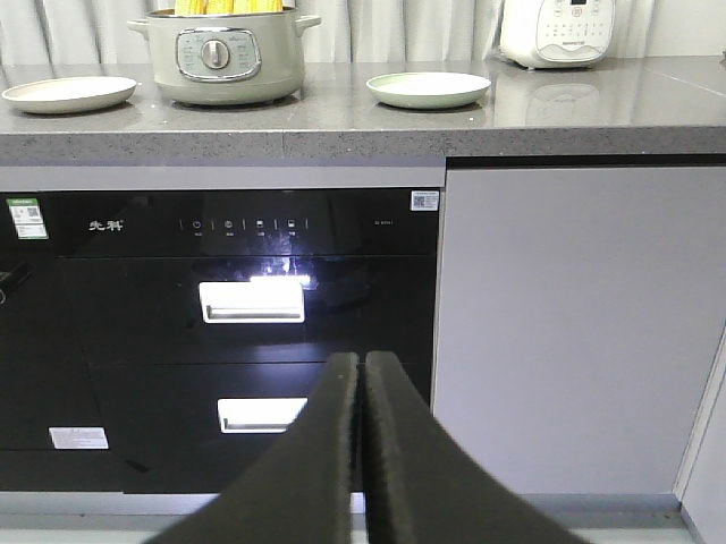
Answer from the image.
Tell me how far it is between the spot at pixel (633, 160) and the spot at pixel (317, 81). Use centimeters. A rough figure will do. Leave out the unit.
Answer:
60
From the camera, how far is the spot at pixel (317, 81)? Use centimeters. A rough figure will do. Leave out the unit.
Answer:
110
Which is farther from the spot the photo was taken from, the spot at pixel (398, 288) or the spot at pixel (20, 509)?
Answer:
spot at pixel (20, 509)
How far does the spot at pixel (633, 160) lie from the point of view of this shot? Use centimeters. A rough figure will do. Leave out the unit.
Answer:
78
